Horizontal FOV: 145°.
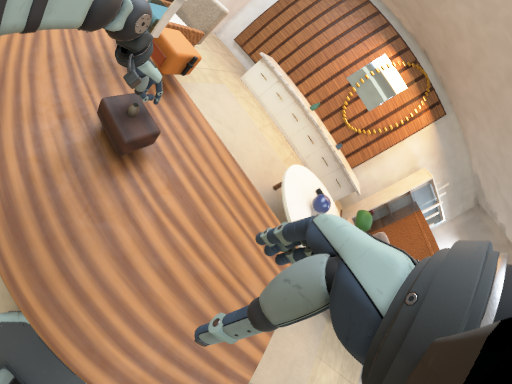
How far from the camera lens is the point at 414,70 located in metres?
2.344

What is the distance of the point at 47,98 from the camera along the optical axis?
9.65 inches

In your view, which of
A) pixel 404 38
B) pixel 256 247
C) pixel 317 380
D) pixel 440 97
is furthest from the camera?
pixel 440 97

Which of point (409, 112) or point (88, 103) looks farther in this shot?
point (409, 112)

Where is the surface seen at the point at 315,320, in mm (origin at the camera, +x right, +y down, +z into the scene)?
(631, 1362, 1787)

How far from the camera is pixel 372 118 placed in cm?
309.8

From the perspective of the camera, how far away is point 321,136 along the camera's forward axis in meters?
3.107

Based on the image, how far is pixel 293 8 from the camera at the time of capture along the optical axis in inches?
106.09

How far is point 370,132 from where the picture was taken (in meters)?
3.192

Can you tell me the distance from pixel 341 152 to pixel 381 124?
958mm

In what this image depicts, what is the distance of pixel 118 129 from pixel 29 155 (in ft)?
0.659

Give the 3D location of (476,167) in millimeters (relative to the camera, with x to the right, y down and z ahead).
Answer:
(4415, -491, 2291)

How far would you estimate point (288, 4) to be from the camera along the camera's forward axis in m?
2.682

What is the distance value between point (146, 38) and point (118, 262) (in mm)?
364

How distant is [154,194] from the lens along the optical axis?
39.9 cm

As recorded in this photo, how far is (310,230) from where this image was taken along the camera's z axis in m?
0.106

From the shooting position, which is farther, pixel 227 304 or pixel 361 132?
pixel 361 132

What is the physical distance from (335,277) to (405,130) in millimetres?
4087

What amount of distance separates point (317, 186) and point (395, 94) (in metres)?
2.495

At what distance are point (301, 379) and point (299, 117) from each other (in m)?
3.486

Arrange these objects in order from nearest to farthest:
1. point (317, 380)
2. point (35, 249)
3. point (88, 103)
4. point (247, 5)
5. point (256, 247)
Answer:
point (35, 249), point (88, 103), point (256, 247), point (317, 380), point (247, 5)

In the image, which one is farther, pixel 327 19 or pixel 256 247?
pixel 327 19

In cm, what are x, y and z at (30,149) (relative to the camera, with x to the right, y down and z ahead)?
(-42.5, -8.0, 20.3)
